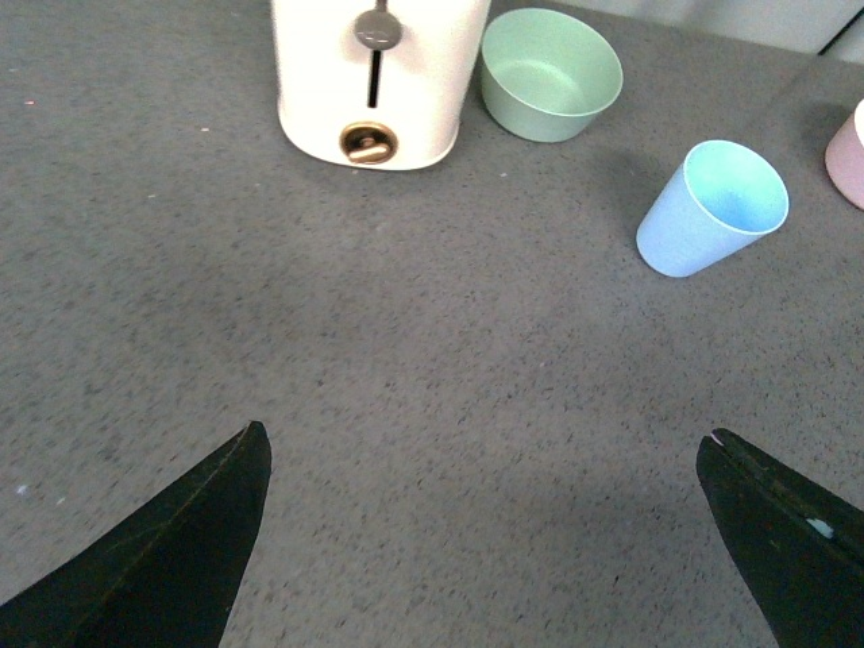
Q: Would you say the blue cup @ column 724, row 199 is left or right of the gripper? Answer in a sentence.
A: The blue cup @ column 724, row 199 lies to the gripper's right.
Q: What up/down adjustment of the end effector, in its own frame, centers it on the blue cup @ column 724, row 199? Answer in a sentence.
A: The up/down offset of the blue cup @ column 724, row 199 from the tool axis, in gripper coordinates, is 4.4 centimetres down.
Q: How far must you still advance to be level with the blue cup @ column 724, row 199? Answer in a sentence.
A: For the fingertips to be even with the blue cup @ column 724, row 199, the arm must advance 31.4 centimetres.
